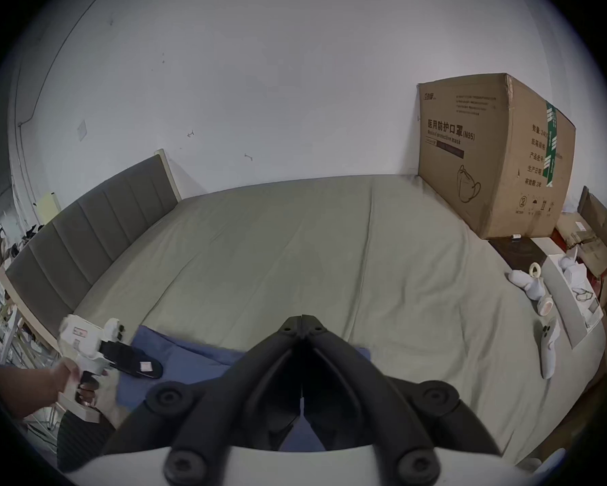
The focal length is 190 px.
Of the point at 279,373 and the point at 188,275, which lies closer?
the point at 279,373

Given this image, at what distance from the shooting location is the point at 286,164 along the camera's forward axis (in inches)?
38.49

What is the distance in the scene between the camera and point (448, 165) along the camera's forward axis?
0.588 metres

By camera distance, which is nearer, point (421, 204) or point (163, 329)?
point (163, 329)

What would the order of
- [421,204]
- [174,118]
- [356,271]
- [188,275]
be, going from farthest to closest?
[174,118] → [421,204] → [188,275] → [356,271]

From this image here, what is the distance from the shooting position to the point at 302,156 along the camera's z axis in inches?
37.15

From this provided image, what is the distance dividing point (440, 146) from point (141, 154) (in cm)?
179.9

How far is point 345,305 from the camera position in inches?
14.02

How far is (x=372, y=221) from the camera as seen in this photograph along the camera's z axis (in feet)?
1.880

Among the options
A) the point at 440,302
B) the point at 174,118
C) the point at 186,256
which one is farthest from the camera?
the point at 174,118

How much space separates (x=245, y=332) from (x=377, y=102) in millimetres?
1045

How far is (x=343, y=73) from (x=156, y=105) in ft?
3.658

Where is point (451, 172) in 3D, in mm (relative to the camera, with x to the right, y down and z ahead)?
(580, -272, 578)

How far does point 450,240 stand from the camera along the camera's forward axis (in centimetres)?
45.1

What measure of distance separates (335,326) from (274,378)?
0.936 ft

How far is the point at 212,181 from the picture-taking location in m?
1.073

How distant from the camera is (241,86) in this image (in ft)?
2.392

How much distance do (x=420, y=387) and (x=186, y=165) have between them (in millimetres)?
1354

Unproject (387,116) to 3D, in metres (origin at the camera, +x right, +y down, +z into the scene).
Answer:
(0.420, -0.620, 0.760)

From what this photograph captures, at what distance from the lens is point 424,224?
1.733 feet

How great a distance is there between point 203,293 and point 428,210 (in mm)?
751

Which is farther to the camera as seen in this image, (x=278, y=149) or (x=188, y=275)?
(x=278, y=149)

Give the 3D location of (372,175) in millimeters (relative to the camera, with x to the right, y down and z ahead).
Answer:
(361, -349, 920)
